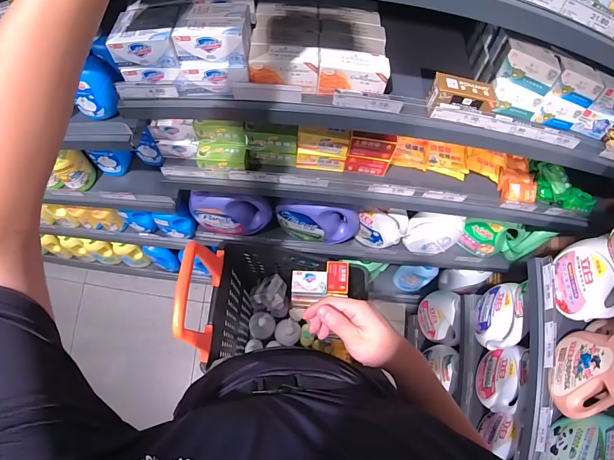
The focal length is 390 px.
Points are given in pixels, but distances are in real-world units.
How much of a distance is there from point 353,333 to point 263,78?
0.37 meters

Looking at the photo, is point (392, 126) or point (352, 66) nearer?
point (352, 66)

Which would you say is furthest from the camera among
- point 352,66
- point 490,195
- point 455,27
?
point 490,195

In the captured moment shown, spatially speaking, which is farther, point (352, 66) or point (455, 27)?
point (455, 27)

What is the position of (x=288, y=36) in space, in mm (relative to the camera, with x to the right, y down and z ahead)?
(-19, -285, 515)

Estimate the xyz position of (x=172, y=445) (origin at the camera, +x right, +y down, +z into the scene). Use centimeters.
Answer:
(-9.9, 17.1, 25.3)

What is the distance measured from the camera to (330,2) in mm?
555

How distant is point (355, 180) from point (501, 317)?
2.002 ft

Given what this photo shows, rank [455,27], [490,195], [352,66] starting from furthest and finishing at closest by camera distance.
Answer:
[490,195] > [455,27] > [352,66]

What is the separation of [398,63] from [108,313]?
5.046 feet

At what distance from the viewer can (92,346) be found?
146.6cm

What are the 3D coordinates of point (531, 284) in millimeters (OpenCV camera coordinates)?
(545, 129, 804)

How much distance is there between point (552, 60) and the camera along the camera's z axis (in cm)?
47.1

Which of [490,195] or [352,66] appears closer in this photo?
[352,66]

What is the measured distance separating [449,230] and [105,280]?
4.761ft

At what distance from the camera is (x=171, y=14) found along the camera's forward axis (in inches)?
17.88

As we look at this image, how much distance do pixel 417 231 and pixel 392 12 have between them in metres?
0.63

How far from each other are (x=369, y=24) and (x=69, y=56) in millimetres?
488

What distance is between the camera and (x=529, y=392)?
746 millimetres

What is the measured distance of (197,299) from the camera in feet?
5.04

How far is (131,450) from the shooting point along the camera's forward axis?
0.769ft

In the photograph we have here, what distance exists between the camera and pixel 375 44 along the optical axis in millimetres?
525

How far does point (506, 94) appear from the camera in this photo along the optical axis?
0.54 meters
